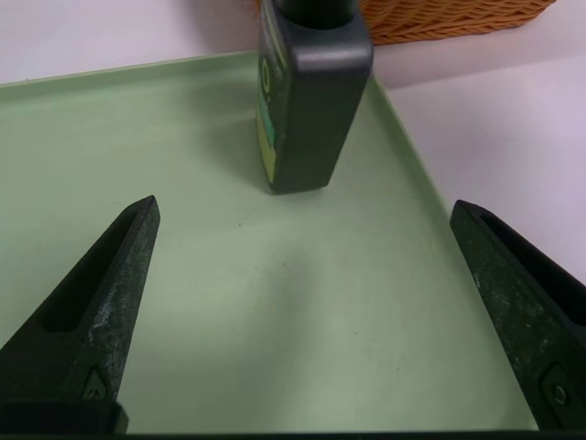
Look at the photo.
The extra depth of the green tray at 8,184 over the dark pump bottle at 306,116 is 5 cm.
The distance of the green tray at 8,184 from the dark pump bottle at 306,116 is about 18 cm.
The point at 154,288 is at a depth of 20 cm.
The estimated depth of the point at 115,118 from the camera is 25 cm.
The point at 390,231 sits 23 cm from the camera.
Out of the point at 63,297 and the point at 365,167, closest to the camera is the point at 63,297.
Checking the point at 466,333 against the point at 112,313, the one with less depth is the point at 112,313.
